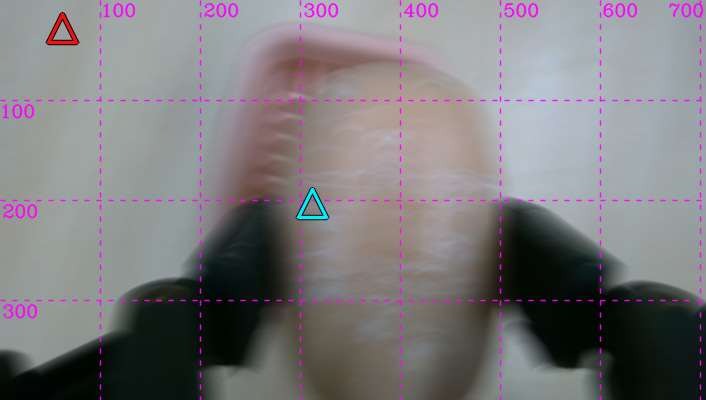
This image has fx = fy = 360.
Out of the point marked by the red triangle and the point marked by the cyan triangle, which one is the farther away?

My answer is the point marked by the red triangle.

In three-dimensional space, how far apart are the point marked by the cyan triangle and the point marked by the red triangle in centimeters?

Estimated: 20.1 centimeters.

